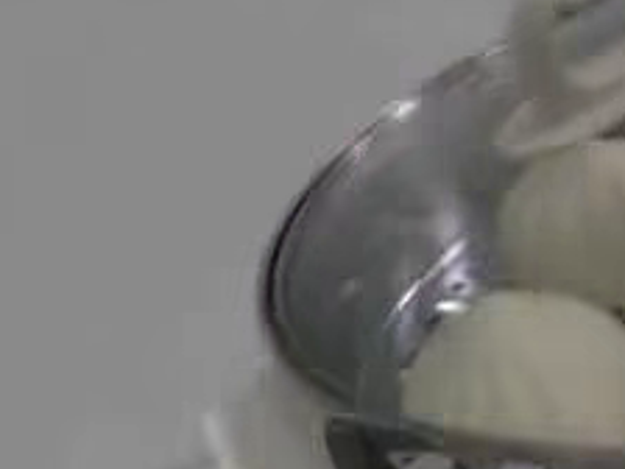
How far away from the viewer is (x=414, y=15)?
0.59 metres

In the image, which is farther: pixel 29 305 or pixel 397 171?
pixel 29 305

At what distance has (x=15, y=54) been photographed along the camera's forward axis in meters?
0.52

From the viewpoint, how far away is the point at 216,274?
0.60 m

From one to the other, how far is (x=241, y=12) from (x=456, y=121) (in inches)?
7.76

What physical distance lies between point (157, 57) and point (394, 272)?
236 mm

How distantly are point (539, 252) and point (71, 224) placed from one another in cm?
30.5

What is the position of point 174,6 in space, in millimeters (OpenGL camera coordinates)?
(-82, 135, -541)

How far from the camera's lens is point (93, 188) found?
0.56 meters

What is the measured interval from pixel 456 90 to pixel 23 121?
259 mm

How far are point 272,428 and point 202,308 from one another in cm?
32.1

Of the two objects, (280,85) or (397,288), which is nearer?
(397,288)

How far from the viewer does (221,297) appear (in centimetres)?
60.8

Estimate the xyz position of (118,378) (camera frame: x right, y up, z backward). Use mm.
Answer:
(-129, -96, -601)

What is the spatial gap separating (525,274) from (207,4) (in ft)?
0.90

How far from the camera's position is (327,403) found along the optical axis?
275 millimetres

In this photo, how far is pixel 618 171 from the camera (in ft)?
1.17

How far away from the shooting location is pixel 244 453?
0.955ft

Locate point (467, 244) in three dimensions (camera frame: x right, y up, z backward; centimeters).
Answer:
(6.0, -0.4, -40.1)

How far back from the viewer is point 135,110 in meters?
0.55
